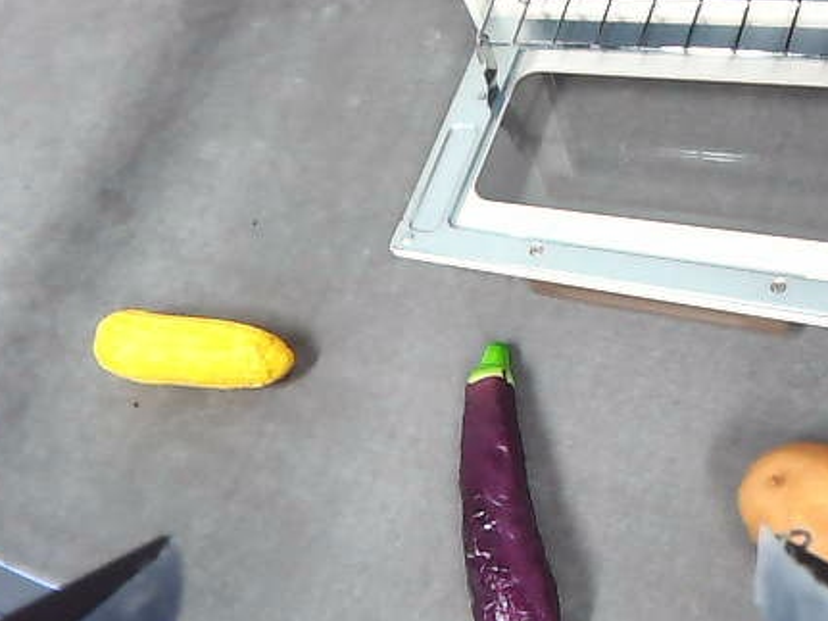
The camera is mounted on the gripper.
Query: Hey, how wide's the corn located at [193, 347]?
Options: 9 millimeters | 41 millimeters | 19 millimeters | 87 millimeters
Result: 41 millimeters
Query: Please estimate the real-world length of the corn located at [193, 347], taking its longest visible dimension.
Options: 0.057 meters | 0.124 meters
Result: 0.124 meters
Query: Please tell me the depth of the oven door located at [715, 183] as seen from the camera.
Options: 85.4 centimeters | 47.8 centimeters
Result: 47.8 centimeters
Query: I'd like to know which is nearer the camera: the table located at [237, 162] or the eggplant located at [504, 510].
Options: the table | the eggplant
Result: the eggplant
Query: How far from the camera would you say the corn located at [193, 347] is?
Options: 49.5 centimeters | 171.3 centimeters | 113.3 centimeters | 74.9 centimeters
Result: 49.5 centimeters
